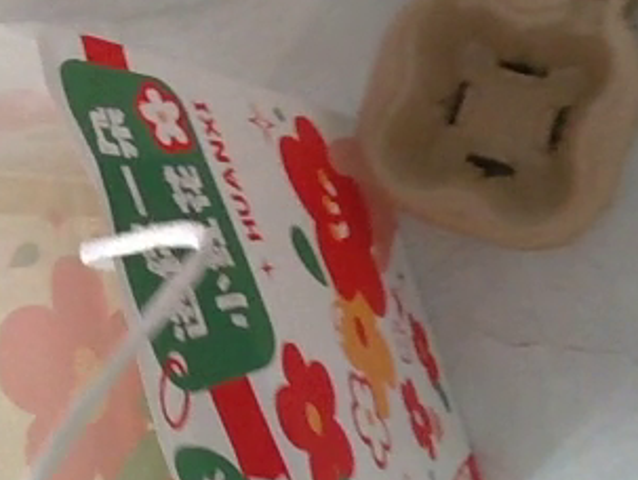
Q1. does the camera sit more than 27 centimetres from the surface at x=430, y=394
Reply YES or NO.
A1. YES.

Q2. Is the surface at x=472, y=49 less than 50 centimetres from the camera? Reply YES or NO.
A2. YES.

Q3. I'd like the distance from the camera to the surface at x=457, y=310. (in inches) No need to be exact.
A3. 17 inches.

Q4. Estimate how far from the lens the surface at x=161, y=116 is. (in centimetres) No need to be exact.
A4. 24 centimetres.

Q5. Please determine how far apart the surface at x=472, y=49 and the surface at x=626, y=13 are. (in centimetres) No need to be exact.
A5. 7 centimetres.

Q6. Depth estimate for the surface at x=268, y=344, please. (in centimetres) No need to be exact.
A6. 25 centimetres.

